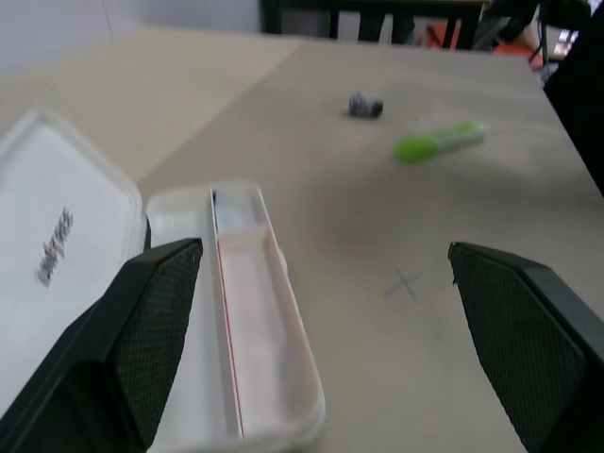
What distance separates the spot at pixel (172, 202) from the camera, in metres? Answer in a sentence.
The spot at pixel (172, 202) lies at roughly 0.281 metres from the camera.
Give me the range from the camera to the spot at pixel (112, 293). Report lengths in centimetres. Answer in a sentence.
The distance between the lens and the spot at pixel (112, 293) is 6.8 centimetres.
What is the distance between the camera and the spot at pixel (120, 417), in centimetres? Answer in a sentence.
The spot at pixel (120, 417) is at a depth of 6.1 centimetres.
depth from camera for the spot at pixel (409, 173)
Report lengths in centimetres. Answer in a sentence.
Relative to the camera, the spot at pixel (409, 173) sits at a depth of 34.7 centimetres.
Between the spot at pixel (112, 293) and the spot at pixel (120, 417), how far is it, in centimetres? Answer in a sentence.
Between the spot at pixel (120, 417) and the spot at pixel (112, 293), the distance is 2.1 centimetres.
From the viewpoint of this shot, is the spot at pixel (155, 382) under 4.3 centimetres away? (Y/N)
N
